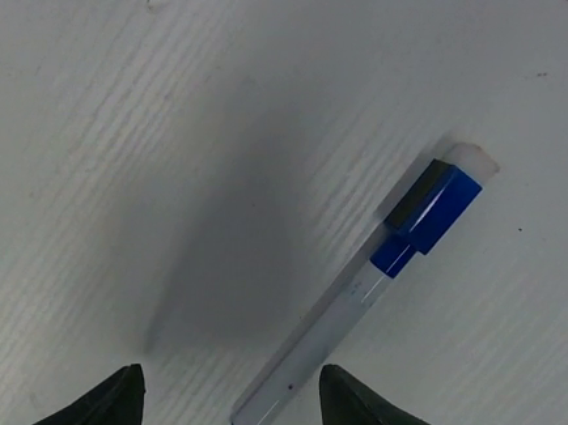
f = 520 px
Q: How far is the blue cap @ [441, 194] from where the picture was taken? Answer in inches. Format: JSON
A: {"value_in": 5}
